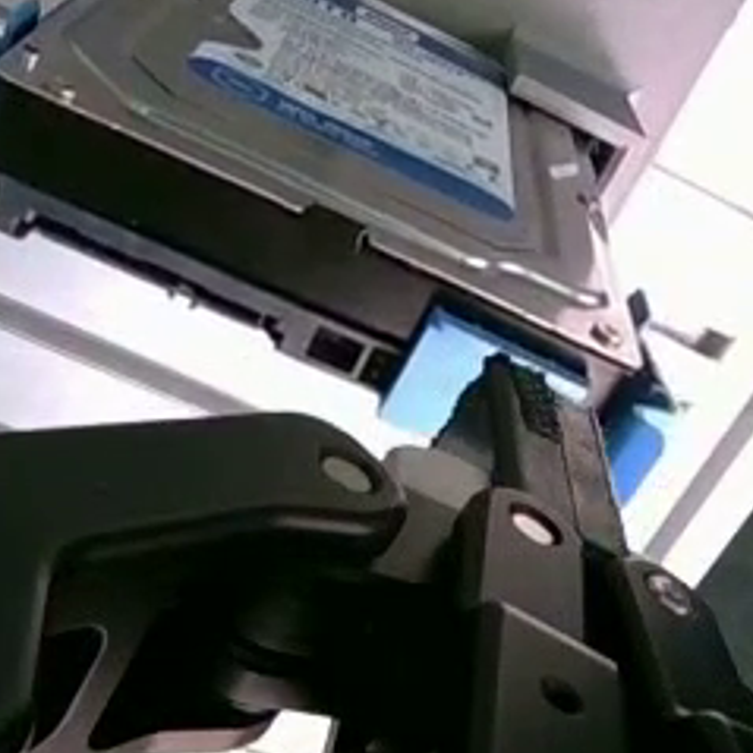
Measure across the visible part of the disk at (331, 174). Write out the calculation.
Physical size ≈ 9.8 cm
Edges: (24, 42), (623, 300)
Size in pixels = √((623 - 24)² + (300 - 42)²) = 652 px
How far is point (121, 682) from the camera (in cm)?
10.5
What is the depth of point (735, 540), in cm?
136.4
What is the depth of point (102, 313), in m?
0.348
